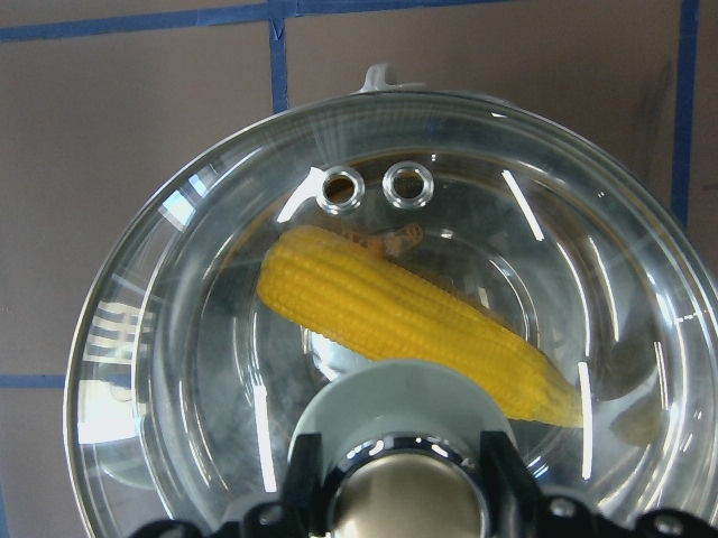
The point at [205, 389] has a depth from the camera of 9.6 inches.
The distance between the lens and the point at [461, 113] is 7.8 inches.
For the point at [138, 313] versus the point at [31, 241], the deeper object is the point at [31, 241].
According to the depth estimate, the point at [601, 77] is 12.0 inches from the camera.
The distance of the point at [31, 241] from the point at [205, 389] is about 8.1 inches.
